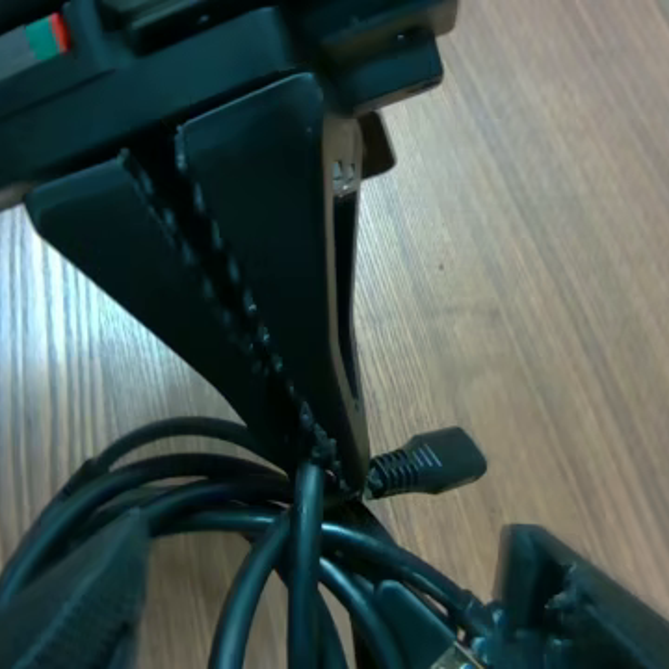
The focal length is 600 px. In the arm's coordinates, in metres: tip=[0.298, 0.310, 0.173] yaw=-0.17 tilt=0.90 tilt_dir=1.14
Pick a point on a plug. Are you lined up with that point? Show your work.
Plug: pixel (439, 463)
Going straight down, the gripper lands at: (291, 563)
Offset right in the image ~ 0.036 m
Offset up in the image ~ 0.025 m
Image right, in the arm's axes = (cos(yaw), sin(yaw)) = (cos(-0.17), sin(-0.17)) = (0.986, -0.169)
Image up, in the arm's axes = (-sin(yaw), cos(yaw)) = (0.169, 0.986)
Move = offset right * image right + offset up * image up = 0.036 * (0.986, -0.169) + 0.025 * (0.169, 0.986) = (0.040, 0.019) m
Goal = tip + move = (0.298, 0.310) + (0.040, 0.019) = (0.338, 0.329) m
Distance to move = sqrt(0.040**2 + 0.019**2) = 0.044 m
Lined up (within 0.02 m)? 0.044 >= 0.02, so no
